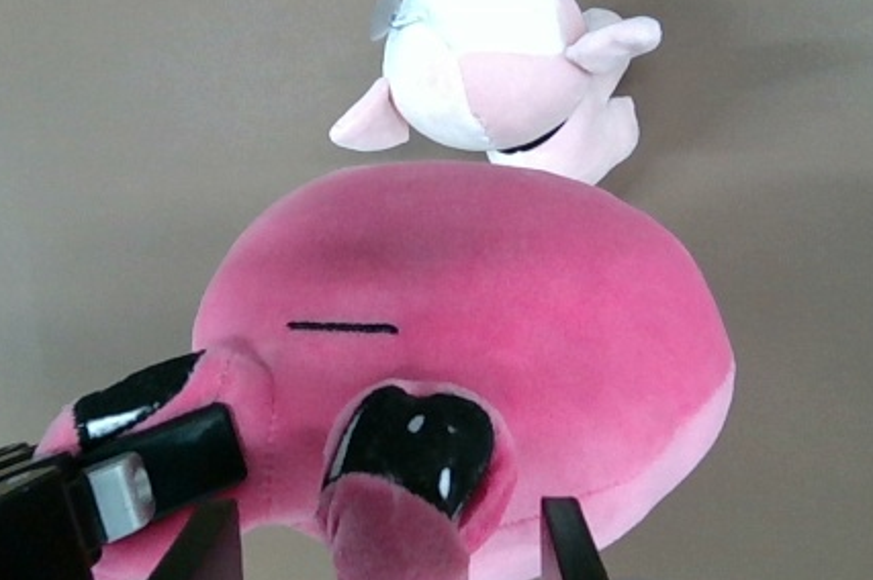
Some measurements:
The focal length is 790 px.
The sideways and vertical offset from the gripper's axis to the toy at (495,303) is 2.6 cm right and 3.8 cm up.
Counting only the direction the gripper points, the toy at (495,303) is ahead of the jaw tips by 5.4 cm.
